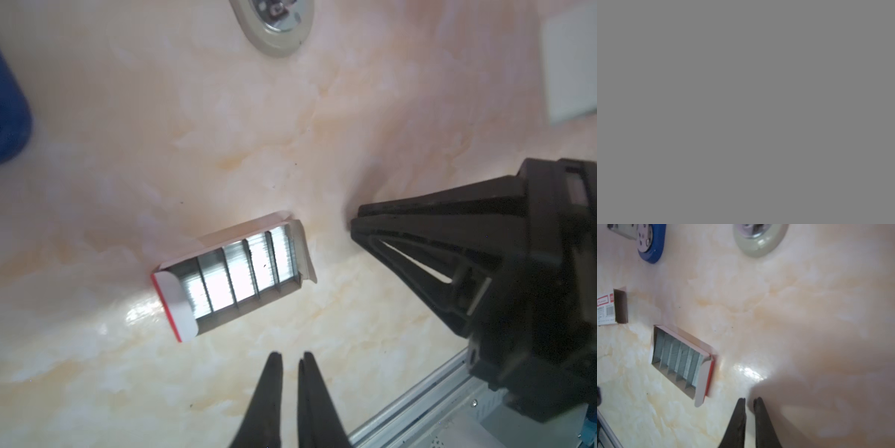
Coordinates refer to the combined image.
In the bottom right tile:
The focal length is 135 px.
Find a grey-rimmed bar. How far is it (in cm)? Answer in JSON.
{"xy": [758, 235], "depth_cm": 8.3}
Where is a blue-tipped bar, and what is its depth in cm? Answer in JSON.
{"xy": [652, 239], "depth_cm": 13.1}
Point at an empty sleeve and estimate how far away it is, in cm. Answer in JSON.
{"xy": [605, 310], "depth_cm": 18.0}
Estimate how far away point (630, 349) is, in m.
0.177
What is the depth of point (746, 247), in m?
0.089
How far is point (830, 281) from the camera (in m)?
0.075
